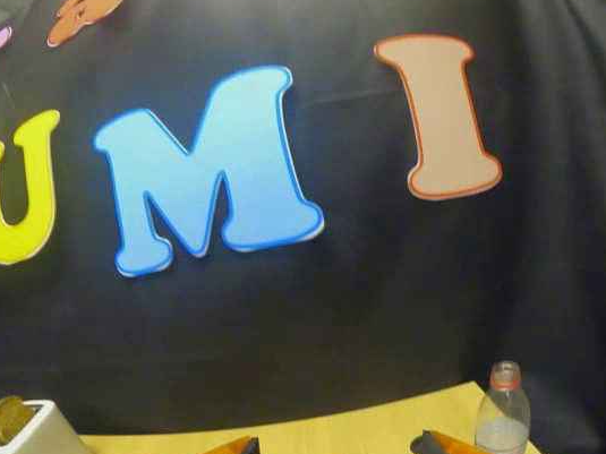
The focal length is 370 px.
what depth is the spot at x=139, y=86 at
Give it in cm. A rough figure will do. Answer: Maybe 52 cm.
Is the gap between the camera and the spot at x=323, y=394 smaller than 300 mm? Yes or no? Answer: no
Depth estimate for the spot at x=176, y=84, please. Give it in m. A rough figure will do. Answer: 0.51 m, roughly.
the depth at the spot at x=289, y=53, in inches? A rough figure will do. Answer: Close to 19 in.
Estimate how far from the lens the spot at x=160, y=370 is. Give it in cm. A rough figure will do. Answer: Depth: 52 cm.
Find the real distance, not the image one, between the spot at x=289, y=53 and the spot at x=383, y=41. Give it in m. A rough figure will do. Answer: Estimated: 0.14 m.
